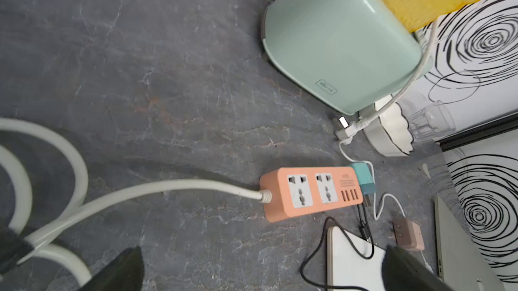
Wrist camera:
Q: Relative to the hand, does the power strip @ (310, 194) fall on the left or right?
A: The power strip @ (310, 194) lies to the gripper's right.
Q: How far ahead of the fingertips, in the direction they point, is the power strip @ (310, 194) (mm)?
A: The power strip @ (310, 194) lies ahead of the gripper tips, along the gripper axis, by 163 millimetres.
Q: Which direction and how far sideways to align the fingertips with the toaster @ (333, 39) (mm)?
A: The lateral shift required before the jaws line up with the toaster @ (333, 39) is 95 millimetres right.
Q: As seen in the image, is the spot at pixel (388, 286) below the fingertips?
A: Yes.
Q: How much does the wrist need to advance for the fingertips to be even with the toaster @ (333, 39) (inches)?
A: The approach-axis offset between the TCP and the toaster @ (333, 39) is 10.9 inches.
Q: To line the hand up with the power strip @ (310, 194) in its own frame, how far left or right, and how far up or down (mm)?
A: To line the gripper up with the power strip @ (310, 194) in its own frame, it should move 57 millimetres right and 124 millimetres down.
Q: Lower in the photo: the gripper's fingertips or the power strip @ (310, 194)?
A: In the photo, the gripper's fingertips appear lower than the power strip @ (310, 194).
